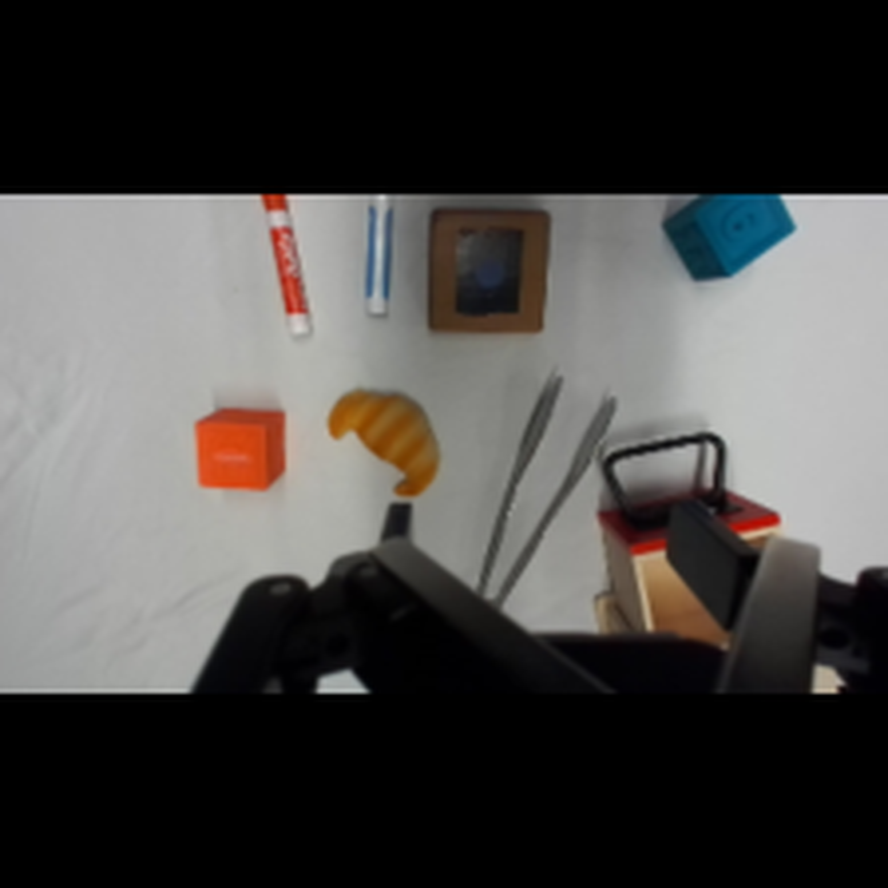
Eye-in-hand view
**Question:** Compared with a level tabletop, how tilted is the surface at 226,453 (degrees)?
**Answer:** 2

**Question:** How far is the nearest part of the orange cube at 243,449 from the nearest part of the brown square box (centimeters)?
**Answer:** 15

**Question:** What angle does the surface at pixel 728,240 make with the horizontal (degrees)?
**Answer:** 2

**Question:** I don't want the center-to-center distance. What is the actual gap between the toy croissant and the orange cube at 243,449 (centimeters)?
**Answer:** 4

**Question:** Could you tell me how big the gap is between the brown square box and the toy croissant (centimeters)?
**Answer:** 7

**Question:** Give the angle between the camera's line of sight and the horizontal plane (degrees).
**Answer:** 75

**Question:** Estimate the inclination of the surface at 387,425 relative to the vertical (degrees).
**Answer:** 78

